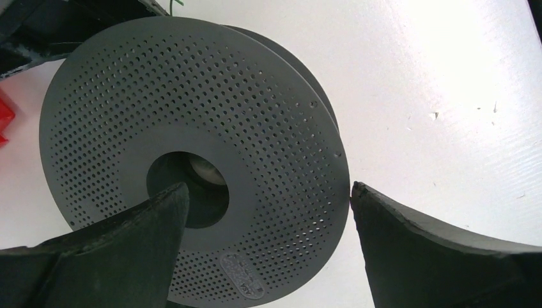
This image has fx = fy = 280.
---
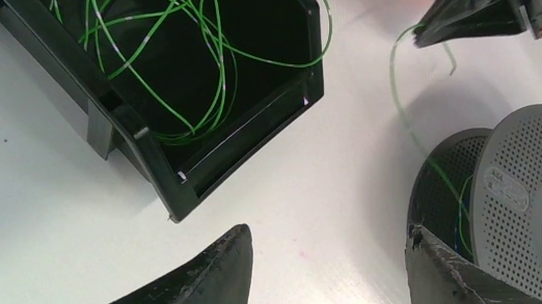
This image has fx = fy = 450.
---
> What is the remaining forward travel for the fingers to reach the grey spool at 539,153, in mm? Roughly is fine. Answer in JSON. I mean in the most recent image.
{"answer_mm": 140}
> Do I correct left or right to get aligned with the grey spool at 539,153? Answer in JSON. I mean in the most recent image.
{"answer": "right"}
